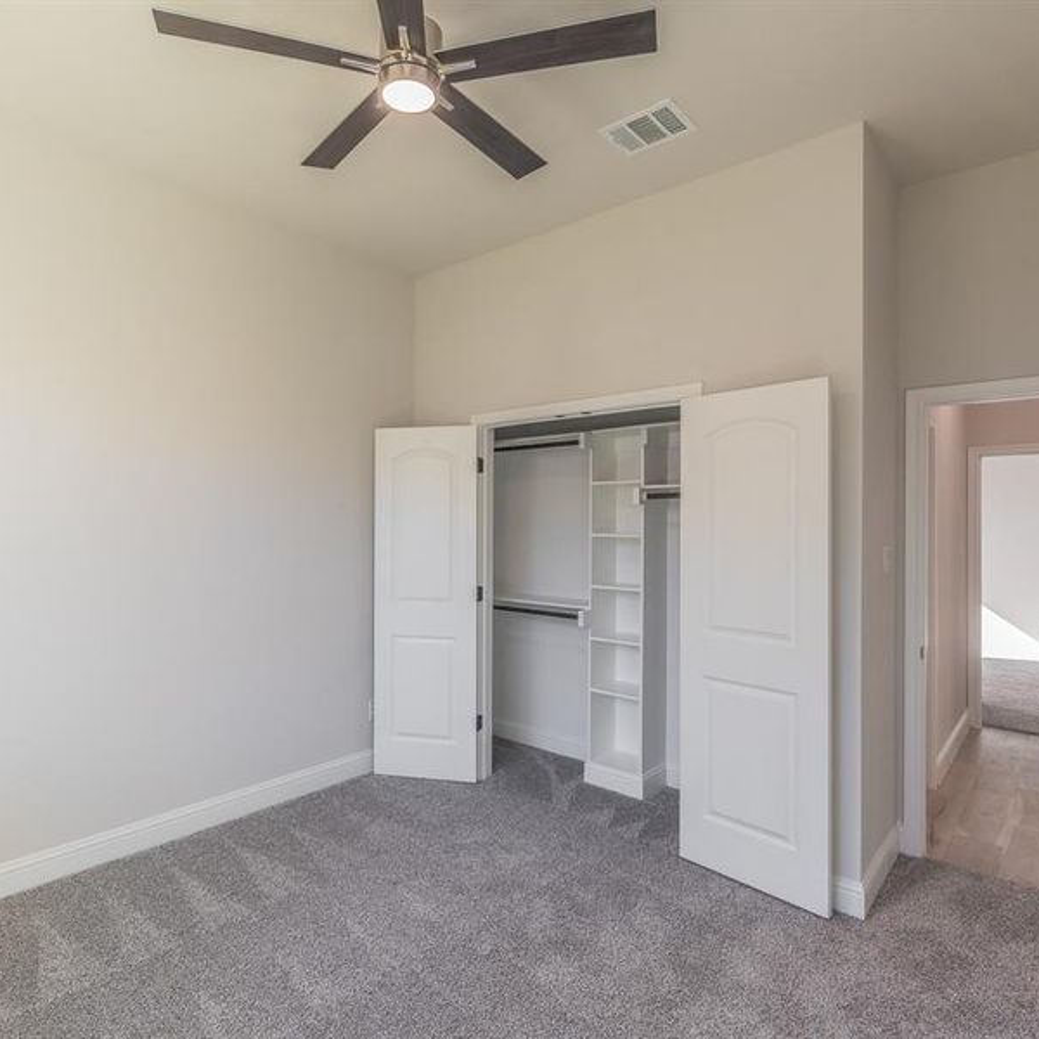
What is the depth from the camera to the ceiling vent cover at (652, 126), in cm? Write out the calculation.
Opposite edges: (614, 144), (683, 113)
Physical span parallel to the image plane ≈ 31.3 cm
Apparent span = √((683 - 614)² + (144 - 113)²) = 76 px
Focal length ≈ 670 px
Distance = focal length · physical span / apparent span = 670 · 31.3 / 76 = 275.9 cm
